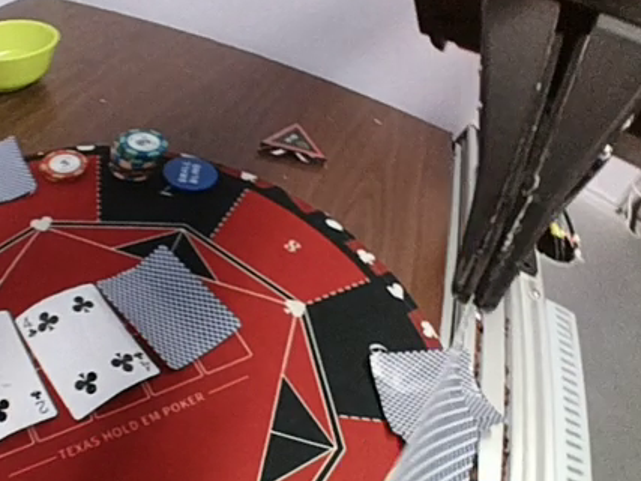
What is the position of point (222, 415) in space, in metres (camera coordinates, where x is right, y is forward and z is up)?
(-0.058, 0.282, -0.103)

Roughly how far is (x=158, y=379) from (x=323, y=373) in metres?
0.109

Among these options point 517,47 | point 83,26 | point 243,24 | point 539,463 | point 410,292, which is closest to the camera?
point 517,47

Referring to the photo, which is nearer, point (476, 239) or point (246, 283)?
point (476, 239)

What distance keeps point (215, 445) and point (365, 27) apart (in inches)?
23.70

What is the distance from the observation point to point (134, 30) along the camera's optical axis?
25.28 inches

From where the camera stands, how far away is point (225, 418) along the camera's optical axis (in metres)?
0.282

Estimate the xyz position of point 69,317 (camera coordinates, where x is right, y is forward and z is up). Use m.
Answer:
(-0.157, 0.288, -0.046)

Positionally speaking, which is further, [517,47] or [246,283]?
[246,283]

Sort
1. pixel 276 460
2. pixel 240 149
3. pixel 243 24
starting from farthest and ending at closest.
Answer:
pixel 243 24
pixel 240 149
pixel 276 460

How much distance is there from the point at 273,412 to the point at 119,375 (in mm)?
96

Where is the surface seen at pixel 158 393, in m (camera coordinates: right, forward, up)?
(-0.096, 0.279, -0.089)

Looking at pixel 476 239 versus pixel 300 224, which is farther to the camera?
pixel 300 224

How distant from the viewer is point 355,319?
37.1 cm

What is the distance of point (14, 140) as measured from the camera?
393 millimetres

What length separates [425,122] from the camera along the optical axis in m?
0.685

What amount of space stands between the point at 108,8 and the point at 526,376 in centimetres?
81.4

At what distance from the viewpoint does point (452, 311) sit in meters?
0.416

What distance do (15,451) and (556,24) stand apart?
299 millimetres

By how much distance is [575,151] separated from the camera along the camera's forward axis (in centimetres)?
10.7

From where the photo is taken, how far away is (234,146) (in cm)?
49.4

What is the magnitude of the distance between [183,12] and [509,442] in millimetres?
734

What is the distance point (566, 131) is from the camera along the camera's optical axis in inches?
4.22
